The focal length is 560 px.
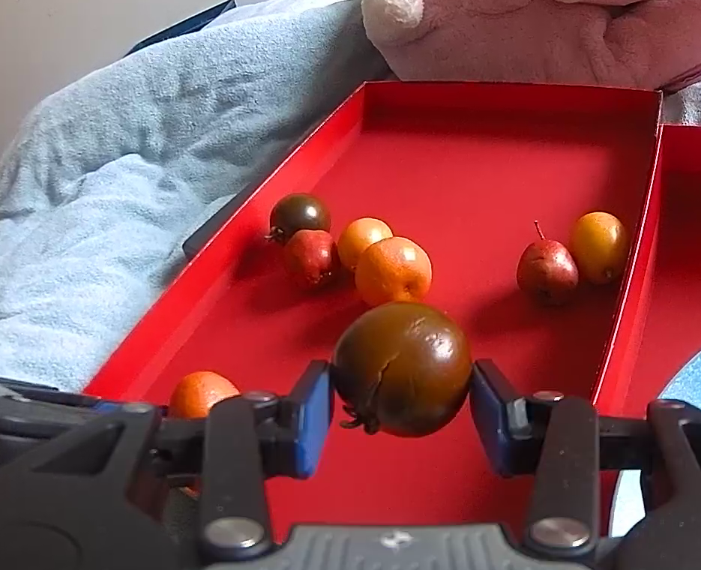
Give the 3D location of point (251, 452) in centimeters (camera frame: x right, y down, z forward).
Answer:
(-1.5, 2.5, 8.0)

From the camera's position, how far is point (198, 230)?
42.7 cm

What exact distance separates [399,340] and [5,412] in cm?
10.8

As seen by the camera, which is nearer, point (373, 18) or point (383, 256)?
point (383, 256)

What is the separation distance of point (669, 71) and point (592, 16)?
8.1 centimetres

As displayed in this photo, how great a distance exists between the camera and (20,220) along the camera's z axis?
0.53 meters

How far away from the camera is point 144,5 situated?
1856 mm

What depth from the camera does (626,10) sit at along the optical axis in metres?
0.39

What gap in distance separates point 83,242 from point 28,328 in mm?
144

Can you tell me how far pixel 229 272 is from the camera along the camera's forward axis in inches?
14.09

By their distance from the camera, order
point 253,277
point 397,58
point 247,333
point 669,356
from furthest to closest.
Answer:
1. point 397,58
2. point 253,277
3. point 247,333
4. point 669,356

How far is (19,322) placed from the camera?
0.33 m

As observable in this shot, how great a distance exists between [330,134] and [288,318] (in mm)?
167

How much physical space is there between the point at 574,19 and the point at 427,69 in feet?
0.45

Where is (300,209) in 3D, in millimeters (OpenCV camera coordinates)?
(-31, -46, 337)

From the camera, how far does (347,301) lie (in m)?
0.31

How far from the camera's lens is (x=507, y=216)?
0.32 metres

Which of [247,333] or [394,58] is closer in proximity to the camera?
[247,333]

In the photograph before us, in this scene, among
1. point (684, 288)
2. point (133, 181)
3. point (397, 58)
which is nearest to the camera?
point (684, 288)

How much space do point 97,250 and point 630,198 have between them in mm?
406

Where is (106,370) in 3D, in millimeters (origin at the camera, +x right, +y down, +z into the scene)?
(-138, 49, 291)

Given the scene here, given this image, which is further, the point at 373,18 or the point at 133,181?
the point at 133,181

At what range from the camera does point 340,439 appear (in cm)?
25.1
